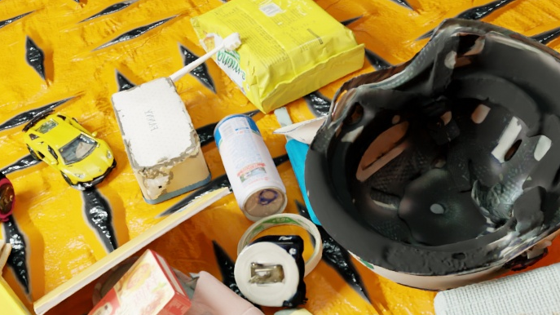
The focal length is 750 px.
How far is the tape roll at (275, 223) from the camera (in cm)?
76.1
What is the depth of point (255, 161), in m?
0.81
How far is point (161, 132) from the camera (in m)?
0.88
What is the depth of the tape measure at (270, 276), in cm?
70.8
